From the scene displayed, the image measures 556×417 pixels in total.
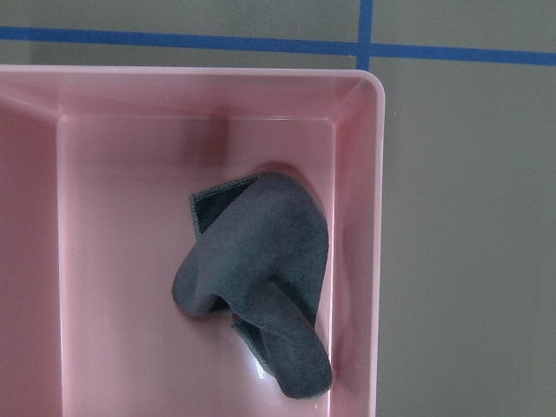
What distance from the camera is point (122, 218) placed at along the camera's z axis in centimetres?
32.6

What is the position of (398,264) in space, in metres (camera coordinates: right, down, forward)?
(0.099, 0.048, 0.334)

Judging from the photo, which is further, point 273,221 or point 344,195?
point 344,195

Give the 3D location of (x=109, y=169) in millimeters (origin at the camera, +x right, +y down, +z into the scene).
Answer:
(-136, -30, 323)

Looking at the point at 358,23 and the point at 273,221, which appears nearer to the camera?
the point at 273,221

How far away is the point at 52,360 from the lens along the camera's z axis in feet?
1.054

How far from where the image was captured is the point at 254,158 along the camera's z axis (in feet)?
1.064

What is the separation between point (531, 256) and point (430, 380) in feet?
0.439

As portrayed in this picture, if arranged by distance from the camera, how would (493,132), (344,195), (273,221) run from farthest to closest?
(493,132) > (344,195) > (273,221)

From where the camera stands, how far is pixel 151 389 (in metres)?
0.334

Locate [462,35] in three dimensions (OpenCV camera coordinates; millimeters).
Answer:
(148, -139, 324)

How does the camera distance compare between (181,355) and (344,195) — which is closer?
(344,195)

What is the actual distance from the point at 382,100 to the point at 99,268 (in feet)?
0.834

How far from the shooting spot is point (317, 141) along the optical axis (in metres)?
0.325

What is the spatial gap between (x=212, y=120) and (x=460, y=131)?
0.661ft

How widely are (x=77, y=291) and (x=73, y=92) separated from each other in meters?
0.161

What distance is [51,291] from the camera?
0.318 meters

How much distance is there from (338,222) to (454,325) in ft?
0.439

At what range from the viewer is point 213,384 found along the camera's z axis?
33.5 centimetres

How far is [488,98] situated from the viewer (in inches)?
12.87

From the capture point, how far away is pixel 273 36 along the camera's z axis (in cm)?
32.2

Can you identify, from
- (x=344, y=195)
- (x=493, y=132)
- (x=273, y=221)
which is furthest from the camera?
(x=493, y=132)

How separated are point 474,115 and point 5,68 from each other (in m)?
0.329
